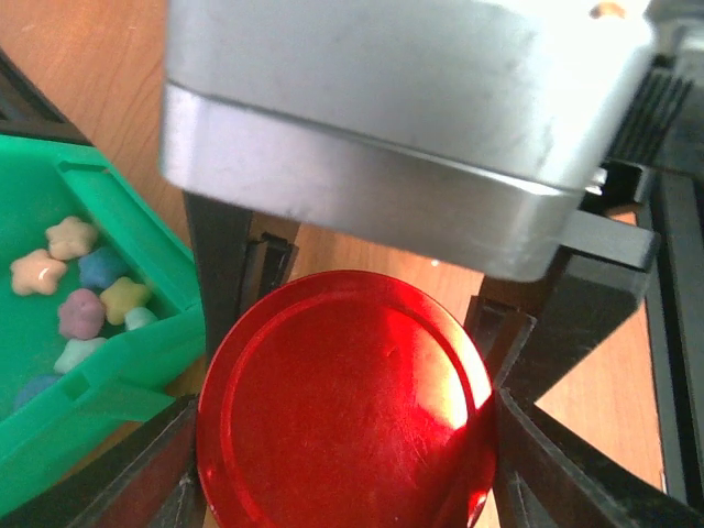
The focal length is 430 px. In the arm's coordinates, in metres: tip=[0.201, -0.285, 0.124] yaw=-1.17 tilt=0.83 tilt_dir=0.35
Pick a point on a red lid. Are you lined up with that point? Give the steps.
Red lid: pixel (343, 389)
Spot straight below the gripper: (351, 421)
Error right in the picture ≈ -0.002 m
Error up in the picture ≈ 0.006 m
Picture right, in the arm's axes = (cos(yaw), sin(yaw)) = (cos(-1.17), sin(-1.17)) = (0.390, -0.921)
Picture up, in the arm's axes = (-sin(yaw), cos(yaw)) = (0.921, 0.390)
Move = error right × picture right + error up × picture up = -0.002 × (0.390, -0.921) + 0.006 × (0.921, 0.390) = (0.005, 0.004) m
Target = tip + move = (0.201, -0.285) + (0.005, 0.004) = (0.206, -0.281) m
Length of the move = √(0.005² + 0.004²) = 0.006 m
Lined up (within 0.02 m)? 0.006 < 0.02, so yes
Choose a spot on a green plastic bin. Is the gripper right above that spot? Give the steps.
Green plastic bin: pixel (52, 180)
Spot straight below the gripper: (351, 421)
Error right in the picture ≈ -0.135 m
Error up in the picture ≈ 0.108 m
Picture right, in the arm's axes = (cos(yaw), sin(yaw)) = (cos(-1.17), sin(-1.17)) = (0.390, -0.921)
Picture up, in the arm's axes = (-sin(yaw), cos(yaw)) = (0.921, 0.390)
Move = error right × picture right + error up × picture up = -0.135 × (0.390, -0.921) + 0.108 × (0.921, 0.390) = (0.047, 0.166) m
Target = tip + move = (0.201, -0.285) + (0.047, 0.166) = (0.248, -0.119) m
Length of the move = √(0.047² + 0.166²) = 0.173 m
Lined up (within 0.02 m)? 0.173 ≥ 0.02, so no
